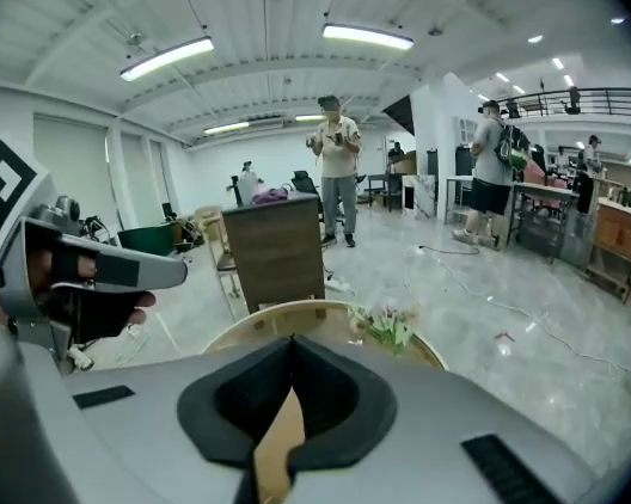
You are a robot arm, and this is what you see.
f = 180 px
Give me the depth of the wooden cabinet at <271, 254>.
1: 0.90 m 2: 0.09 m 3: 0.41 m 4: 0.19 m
1
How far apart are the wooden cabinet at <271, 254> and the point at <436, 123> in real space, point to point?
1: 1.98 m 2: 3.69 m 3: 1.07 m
2
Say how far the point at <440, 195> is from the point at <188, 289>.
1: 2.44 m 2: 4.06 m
2
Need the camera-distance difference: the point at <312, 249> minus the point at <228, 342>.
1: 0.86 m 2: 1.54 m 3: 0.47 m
3
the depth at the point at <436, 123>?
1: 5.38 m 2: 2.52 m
2
